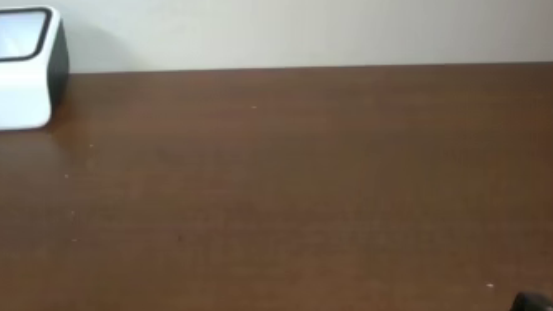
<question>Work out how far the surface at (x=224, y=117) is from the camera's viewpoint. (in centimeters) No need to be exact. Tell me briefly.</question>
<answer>In camera coordinates, the surface at (x=224, y=117) has a depth of 53 cm.</answer>
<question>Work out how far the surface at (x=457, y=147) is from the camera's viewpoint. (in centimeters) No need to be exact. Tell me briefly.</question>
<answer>In camera coordinates, the surface at (x=457, y=147) has a depth of 48 cm.</answer>
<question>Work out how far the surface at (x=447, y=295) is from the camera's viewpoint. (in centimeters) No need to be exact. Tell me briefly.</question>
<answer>In camera coordinates, the surface at (x=447, y=295) has a depth of 34 cm.</answer>
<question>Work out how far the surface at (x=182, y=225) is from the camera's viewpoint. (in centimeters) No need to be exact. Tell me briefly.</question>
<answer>In camera coordinates, the surface at (x=182, y=225) has a depth of 39 cm.</answer>
